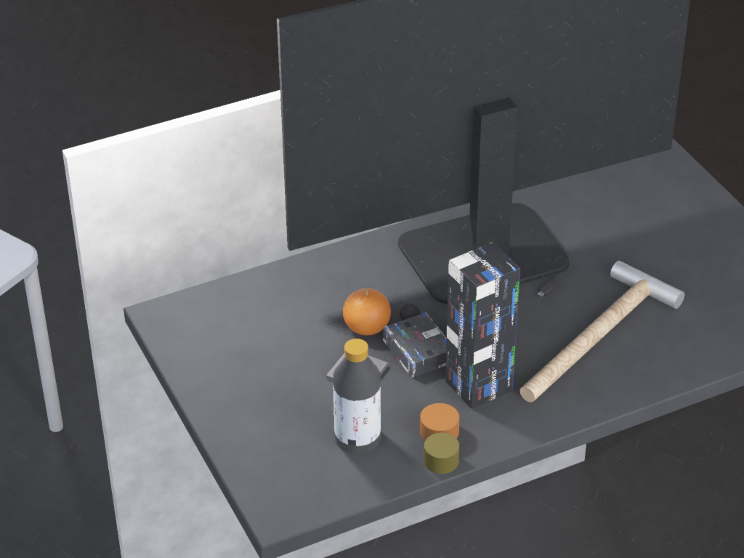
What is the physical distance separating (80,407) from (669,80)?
1.63m

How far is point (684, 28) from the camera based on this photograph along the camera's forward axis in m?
2.57

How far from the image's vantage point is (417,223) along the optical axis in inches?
108.34

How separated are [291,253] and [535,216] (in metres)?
0.42

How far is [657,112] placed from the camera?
2.65m

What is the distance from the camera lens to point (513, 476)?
140.04 inches

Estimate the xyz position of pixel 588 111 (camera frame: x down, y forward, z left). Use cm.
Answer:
(-24.0, 259.5, -31.1)

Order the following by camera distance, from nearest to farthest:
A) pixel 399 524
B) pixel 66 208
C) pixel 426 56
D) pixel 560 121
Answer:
pixel 426 56, pixel 560 121, pixel 399 524, pixel 66 208

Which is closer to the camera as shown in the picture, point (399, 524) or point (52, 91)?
point (399, 524)

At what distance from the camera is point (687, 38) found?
188.85 inches

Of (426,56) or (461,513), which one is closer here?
(426,56)

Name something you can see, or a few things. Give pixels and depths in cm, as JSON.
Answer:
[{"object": "monitor", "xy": [466, 115], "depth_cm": 250.9}, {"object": "ball", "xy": [408, 311], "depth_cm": 256.0}]

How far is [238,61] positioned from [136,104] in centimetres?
31.4

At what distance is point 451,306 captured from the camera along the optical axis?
2388 millimetres

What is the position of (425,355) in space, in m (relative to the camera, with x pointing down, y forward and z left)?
(0.106, 2.490, -0.074)

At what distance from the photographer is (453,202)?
260.0 centimetres

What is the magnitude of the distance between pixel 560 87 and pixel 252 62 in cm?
227.2

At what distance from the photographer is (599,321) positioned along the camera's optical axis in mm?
2542
